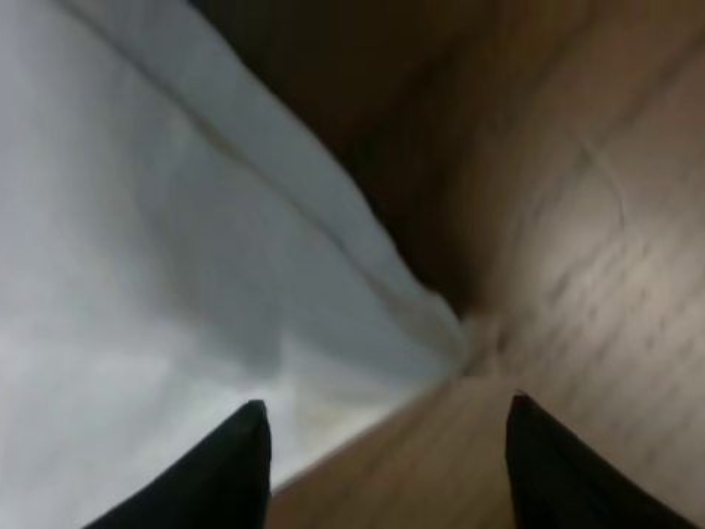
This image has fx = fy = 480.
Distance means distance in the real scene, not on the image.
The estimated distance from the spot at pixel column 40, row 43 to the spot at pixel column 416, row 390 is 0.101 meters.
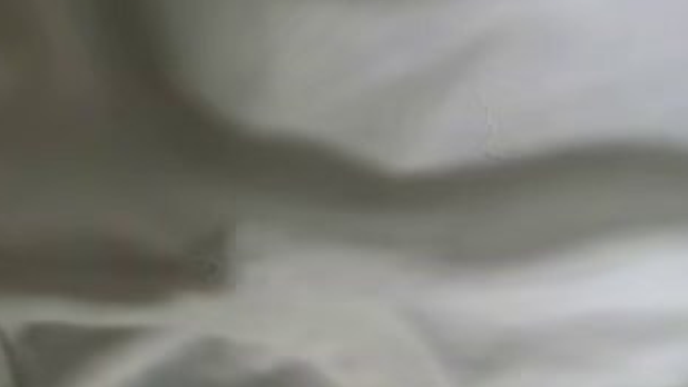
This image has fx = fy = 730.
The estimated distance from the spot at pixel column 370, row 354 to the spot at pixel column 150, row 212 is 0.052 meters.
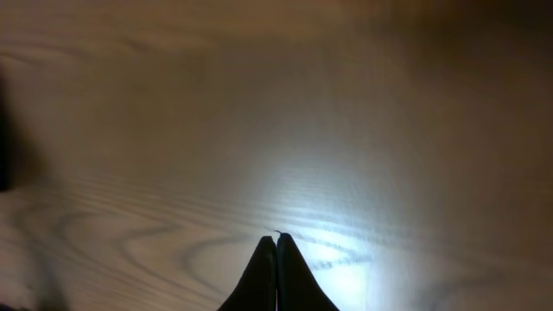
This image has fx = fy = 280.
The estimated distance from the spot at pixel column 227, row 196 to the spot at pixel column 524, row 285 is 0.237 meters.
